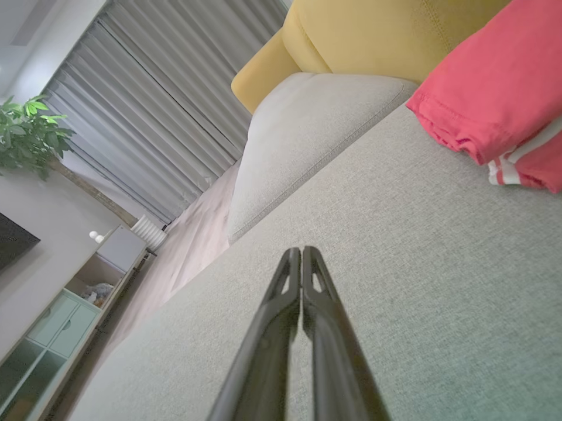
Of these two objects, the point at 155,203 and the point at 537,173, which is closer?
the point at 537,173

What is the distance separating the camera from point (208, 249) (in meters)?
1.978

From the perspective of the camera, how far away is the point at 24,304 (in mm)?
2120

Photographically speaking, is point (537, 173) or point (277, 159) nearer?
point (537, 173)

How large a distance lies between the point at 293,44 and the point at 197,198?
255.7 cm

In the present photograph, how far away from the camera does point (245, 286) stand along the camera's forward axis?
32.1 cm

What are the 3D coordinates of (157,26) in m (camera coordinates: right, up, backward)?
(-1.312, 1.963, -3.268)

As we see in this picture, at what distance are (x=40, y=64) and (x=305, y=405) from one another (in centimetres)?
447.6

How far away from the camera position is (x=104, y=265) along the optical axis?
102.92 inches

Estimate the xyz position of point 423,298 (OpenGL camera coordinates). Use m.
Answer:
(0.086, -0.053, -0.166)

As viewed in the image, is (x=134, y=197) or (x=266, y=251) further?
(x=134, y=197)

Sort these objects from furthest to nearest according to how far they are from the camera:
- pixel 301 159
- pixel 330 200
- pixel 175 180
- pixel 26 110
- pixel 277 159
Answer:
pixel 175 180
pixel 26 110
pixel 277 159
pixel 301 159
pixel 330 200

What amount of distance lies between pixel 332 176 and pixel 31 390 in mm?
2311

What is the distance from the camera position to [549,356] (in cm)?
11.0

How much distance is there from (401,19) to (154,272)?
2.714 m

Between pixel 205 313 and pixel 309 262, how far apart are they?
295mm

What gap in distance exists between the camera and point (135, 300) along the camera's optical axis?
8.044 feet

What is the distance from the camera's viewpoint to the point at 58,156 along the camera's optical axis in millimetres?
3095

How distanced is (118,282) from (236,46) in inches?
108.72

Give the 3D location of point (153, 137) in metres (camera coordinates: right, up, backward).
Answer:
(-1.577, 0.895, -3.735)

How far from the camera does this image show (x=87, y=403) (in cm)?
46.1

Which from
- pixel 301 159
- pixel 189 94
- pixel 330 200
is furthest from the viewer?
pixel 189 94

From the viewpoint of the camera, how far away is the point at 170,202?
13.373ft
